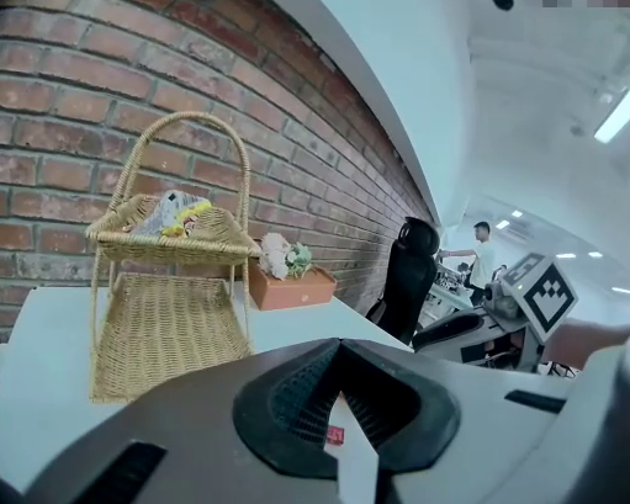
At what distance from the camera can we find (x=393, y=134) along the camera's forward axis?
25.52 inches

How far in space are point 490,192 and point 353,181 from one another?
2621mm

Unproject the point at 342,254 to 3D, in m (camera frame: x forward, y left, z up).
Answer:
(0.894, -0.132, -0.012)

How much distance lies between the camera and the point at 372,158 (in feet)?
2.42

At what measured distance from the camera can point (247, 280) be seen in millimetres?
250

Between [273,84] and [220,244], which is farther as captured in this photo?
[273,84]

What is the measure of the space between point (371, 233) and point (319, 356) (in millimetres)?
1012

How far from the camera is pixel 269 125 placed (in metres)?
0.40

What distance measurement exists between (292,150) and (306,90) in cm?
17.4

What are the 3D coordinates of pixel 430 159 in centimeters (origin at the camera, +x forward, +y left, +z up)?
(87.3, -65.3, 53.6)

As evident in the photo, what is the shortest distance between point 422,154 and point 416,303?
2.432 ft

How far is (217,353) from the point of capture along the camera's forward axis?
0.27 meters

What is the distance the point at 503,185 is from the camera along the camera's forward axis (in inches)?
68.08

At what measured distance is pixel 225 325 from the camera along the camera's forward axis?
0.32 m

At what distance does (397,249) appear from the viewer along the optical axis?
1.00 m

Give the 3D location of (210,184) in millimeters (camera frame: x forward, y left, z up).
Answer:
(375, 234, 148)

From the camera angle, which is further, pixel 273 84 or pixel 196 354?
pixel 273 84

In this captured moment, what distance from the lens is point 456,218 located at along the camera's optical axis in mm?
2251

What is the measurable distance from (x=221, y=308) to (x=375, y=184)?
818 millimetres

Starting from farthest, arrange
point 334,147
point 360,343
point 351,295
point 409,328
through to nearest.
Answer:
1. point 351,295
2. point 409,328
3. point 334,147
4. point 360,343

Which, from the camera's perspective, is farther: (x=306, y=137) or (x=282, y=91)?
(x=306, y=137)

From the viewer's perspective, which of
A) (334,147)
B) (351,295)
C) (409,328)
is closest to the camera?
(334,147)

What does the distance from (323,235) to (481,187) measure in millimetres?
2766
